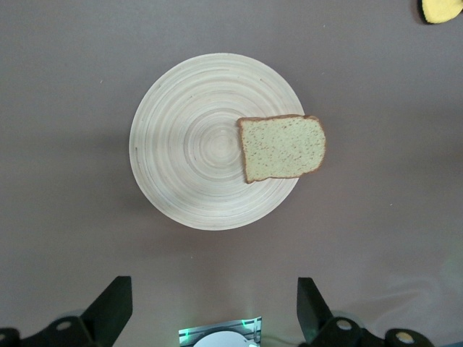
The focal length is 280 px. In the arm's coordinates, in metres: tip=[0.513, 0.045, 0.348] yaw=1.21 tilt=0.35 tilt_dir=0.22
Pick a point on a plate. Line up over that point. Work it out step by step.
Plate: at (185, 151)
Going straight down, the gripper lands at: (187, 140)
Error right in the picture ≈ -0.004 m
Error up in the picture ≈ -0.018 m
Picture right, in the arm's axes = (cos(yaw), sin(yaw)) = (cos(1.21), sin(1.21)) = (0.353, 0.936)
Picture up, in the arm's axes = (-sin(yaw), cos(yaw)) = (-0.936, 0.353)
Move = error right × picture right + error up × picture up = -0.004 × (0.353, 0.936) + (-0.018) × (-0.936, 0.353) = (0.015, -0.010) m
Target = tip + move = (0.513, 0.045) + (0.015, -0.010) = (0.528, 0.035) m
Length of the move = √(0.015² + (-0.010)²) = 0.018 m
Lined up already (within 0.02 m)? 0.018 < 0.02, so yes
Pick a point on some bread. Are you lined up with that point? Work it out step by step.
Bread: at (282, 146)
Going straight down, the gripper lands at: (187, 140)
Error right in the picture ≈ 0.157 m
Error up in the picture ≈ -0.011 m
Picture right, in the arm's axes = (cos(yaw), sin(yaw)) = (cos(1.21), sin(1.21)) = (0.353, 0.936)
Picture up, in the arm's axes = (-sin(yaw), cos(yaw)) = (-0.936, 0.353)
Move = error right × picture right + error up × picture up = 0.157 × (0.353, 0.936) + (-0.011) × (-0.936, 0.353) = (0.066, 0.143) m
Target = tip + move = (0.513, 0.045) + (0.066, 0.143) = (0.579, 0.188) m
Length of the move = √(0.066² + 0.143²) = 0.157 m
Lined up (within 0.02 m)? 0.157 ≥ 0.02, so no
